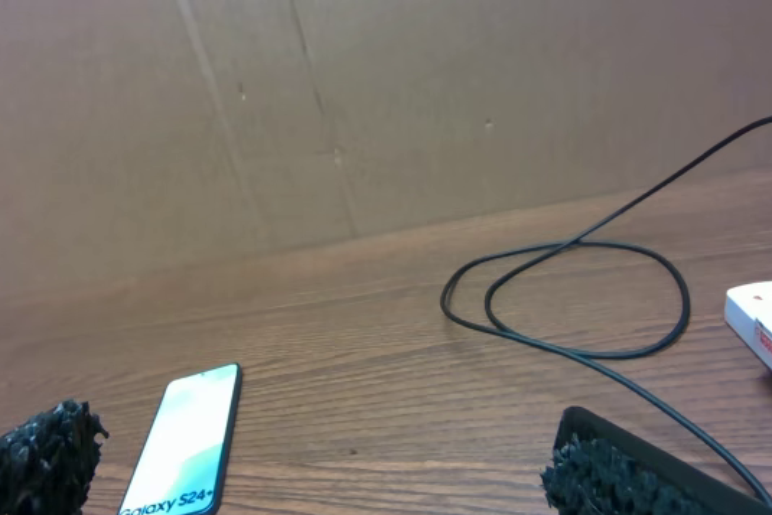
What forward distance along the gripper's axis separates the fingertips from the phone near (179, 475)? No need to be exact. Approximately 7 in.
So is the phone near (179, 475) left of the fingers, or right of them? Left.
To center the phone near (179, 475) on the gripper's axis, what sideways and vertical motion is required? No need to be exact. Left 4 in / down 9 in.
